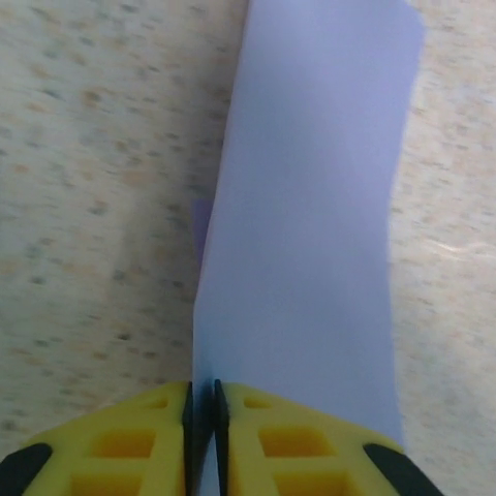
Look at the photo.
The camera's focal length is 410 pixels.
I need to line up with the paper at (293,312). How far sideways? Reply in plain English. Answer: The lateral offset of the paper at (293,312) from the gripper fingertips is 3.0cm right.
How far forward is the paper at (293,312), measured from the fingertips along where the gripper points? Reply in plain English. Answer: The paper at (293,312) lies ahead of the gripper tips, along the gripper axis, by 4.4cm.
